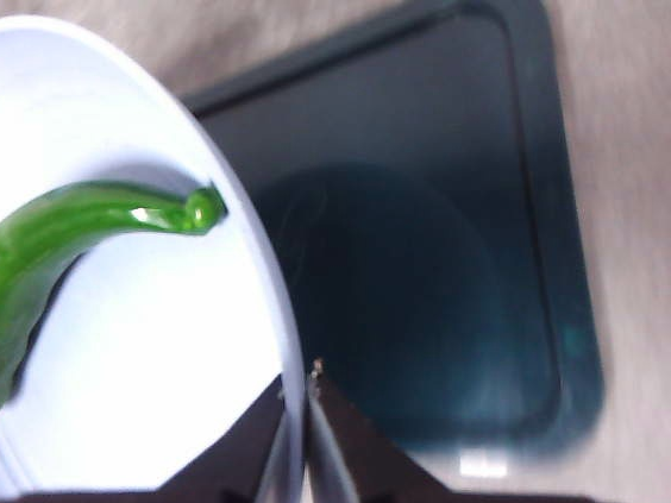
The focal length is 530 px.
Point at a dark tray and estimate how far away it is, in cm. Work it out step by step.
Position in the image: (397, 153)
Edge pixels: (353, 28), (534, 450)
Span in the image = sqrt((534 - 353)**2 + (450 - 28)**2) = 459 px
Actual span ~ 17.1 cm
Distance from the camera = focal length * actual span / span in the image = 530 * 17.1 / 459 = 19.7 cm
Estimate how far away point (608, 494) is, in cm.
17.2
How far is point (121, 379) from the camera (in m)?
0.18
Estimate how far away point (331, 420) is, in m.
0.10
